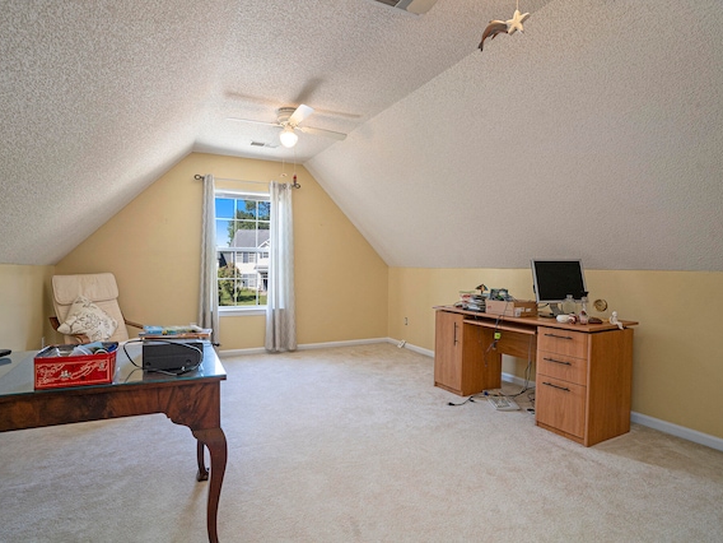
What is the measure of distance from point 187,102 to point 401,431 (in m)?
2.77

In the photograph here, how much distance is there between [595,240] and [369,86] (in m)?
2.11

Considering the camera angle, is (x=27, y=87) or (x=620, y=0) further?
(x=620, y=0)

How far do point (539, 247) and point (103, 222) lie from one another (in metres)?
4.51

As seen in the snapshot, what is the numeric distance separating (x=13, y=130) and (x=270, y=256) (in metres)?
3.89

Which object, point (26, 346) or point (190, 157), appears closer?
point (26, 346)

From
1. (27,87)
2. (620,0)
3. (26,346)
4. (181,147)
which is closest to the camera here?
(27,87)

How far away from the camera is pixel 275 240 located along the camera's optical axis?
18.1 feet

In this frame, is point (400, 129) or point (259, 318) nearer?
point (400, 129)

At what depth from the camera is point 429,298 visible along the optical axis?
545 cm

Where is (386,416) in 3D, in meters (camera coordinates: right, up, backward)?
(0.19, -1.12, -3.28)

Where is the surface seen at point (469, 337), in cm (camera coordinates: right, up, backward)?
(98, -60, -384)

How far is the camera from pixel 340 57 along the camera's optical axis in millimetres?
2729

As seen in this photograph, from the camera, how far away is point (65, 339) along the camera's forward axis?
389 centimetres

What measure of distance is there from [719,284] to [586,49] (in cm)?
183

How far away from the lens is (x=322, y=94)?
3.33 meters

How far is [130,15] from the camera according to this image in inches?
60.6

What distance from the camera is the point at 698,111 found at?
6.99 feet

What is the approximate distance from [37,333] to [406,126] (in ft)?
12.6

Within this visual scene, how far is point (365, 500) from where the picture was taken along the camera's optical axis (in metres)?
2.13

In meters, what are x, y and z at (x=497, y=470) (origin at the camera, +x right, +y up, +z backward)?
(0.78, -1.15, -2.43)

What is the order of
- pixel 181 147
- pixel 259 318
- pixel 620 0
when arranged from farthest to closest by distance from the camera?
1. pixel 259 318
2. pixel 181 147
3. pixel 620 0

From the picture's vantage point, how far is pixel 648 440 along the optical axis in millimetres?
2889
